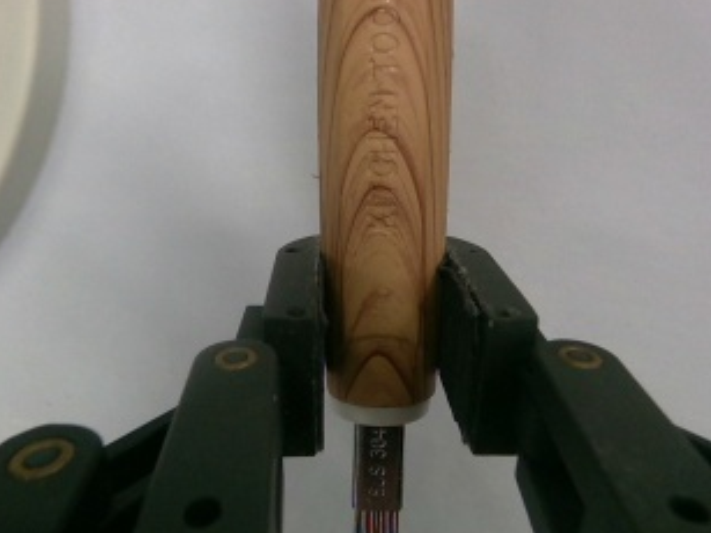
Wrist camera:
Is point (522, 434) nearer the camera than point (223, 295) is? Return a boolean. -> true
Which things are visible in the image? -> The image shows a utensil with a wood-grained handle, two dark gripper fingers, a pale surface and part of a curved, cream-coloured object.
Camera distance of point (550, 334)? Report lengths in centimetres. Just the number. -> 13.7
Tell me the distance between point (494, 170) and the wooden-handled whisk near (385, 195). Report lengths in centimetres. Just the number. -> 6.1
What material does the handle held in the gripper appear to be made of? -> The handle appears to be made of wood, or of a material with a wood-grain finish.
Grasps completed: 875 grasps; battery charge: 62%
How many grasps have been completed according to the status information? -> 875 grasps
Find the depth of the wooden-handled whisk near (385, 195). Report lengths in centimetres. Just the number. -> 8.5
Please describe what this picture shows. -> Two dark gripper fingers hold a utensil with a brown, wood-grained handle and a metal neck above a plain, pale surface.
